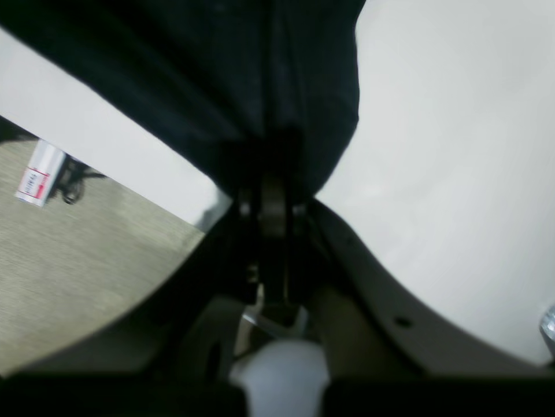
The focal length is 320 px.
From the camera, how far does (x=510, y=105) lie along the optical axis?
11.22 inches

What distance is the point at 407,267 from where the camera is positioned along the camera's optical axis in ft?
1.10

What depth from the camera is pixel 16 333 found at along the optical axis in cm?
106.4

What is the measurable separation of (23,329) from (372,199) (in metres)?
1.29

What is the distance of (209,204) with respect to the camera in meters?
0.26

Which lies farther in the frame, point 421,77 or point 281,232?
point 421,77

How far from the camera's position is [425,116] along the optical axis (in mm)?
270

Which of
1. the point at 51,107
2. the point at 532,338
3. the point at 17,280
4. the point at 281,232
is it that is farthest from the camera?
the point at 17,280

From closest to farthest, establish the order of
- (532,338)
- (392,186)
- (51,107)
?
(51,107)
(392,186)
(532,338)

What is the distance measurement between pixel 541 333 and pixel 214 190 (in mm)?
528

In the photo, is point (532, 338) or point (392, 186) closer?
point (392, 186)

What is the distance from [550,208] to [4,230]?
124.9cm

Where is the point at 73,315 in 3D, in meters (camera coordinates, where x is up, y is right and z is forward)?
(-0.367, -0.699, 1.082)

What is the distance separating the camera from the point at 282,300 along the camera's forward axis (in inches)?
4.07

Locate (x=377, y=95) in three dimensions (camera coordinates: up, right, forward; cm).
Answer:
(9.0, 8.0, 25.3)

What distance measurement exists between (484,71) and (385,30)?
0.10 m

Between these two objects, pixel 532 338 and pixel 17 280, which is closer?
pixel 532 338

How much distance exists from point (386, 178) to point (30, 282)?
3.830 ft

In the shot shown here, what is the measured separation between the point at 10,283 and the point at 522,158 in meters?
1.31

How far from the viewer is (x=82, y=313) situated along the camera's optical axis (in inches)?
42.71

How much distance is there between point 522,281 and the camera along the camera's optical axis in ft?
1.31

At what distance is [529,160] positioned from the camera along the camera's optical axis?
31.7 centimetres

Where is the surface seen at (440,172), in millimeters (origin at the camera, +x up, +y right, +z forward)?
(34, 154, 298)
